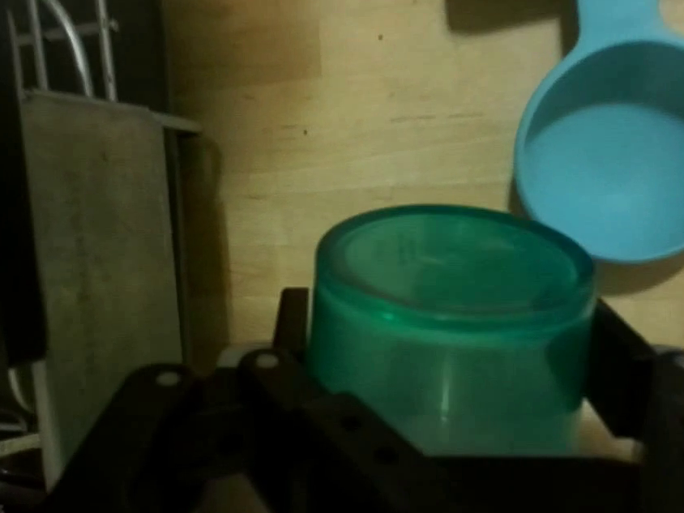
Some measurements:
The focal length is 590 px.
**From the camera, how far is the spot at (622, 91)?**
About 21.0 centimetres

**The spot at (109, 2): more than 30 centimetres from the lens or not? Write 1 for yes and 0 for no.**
0

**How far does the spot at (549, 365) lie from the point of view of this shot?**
About 12.9 centimetres

